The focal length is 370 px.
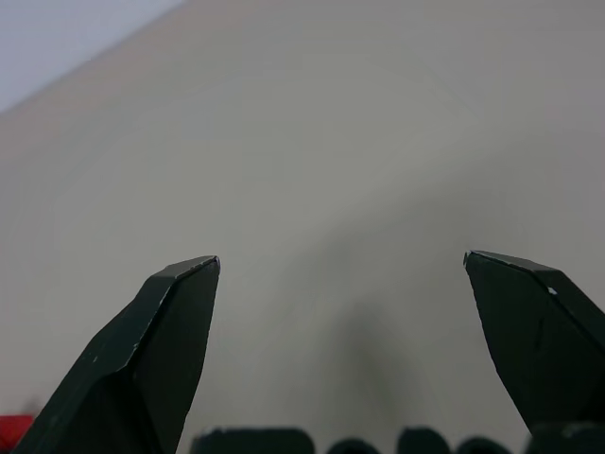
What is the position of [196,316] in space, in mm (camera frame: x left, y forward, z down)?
(22, 82, 20)

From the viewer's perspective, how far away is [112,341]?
0.201ft

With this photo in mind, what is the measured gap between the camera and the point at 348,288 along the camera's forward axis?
146 millimetres

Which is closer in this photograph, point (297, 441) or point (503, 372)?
point (297, 441)

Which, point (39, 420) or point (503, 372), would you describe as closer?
point (39, 420)

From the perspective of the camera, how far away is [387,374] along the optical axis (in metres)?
0.12

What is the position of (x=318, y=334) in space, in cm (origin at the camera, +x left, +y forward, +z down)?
(-0.8, 13.9, 4.0)

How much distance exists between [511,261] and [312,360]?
0.08 m

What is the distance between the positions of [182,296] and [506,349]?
72 mm

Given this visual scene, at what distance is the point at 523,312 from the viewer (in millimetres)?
77

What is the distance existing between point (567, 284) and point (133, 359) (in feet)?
0.26

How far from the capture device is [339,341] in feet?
0.45

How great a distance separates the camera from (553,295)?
0.07 m

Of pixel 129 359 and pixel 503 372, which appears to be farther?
pixel 503 372

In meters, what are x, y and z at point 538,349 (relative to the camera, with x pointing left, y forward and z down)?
(-0.047, 0.072, 0.024)

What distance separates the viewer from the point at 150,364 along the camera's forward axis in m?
0.06

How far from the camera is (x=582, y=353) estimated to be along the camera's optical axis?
62 mm

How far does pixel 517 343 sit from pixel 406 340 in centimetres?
5.1

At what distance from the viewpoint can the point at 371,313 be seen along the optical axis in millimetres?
138

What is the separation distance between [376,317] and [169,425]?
0.09m
